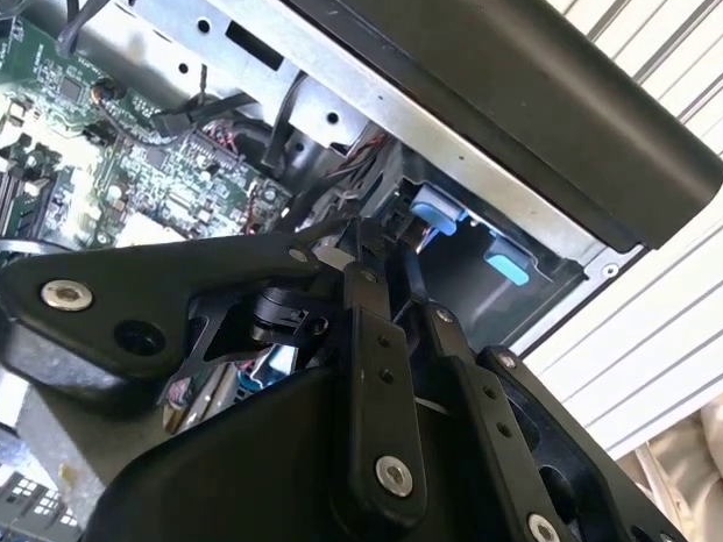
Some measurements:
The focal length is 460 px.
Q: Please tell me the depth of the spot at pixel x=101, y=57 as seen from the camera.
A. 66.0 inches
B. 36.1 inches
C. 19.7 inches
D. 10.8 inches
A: D. 10.8 inches
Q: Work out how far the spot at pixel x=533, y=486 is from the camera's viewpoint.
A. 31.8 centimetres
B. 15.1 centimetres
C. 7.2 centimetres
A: C. 7.2 centimetres
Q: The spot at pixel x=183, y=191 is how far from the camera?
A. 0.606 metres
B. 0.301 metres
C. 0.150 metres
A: B. 0.301 metres
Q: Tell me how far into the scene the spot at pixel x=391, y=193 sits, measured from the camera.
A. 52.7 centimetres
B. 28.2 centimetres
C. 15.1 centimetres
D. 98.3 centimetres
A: C. 15.1 centimetres
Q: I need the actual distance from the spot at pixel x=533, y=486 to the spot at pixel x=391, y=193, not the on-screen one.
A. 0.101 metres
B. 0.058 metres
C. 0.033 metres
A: A. 0.101 metres
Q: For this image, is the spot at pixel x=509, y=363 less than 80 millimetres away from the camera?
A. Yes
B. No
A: B. No
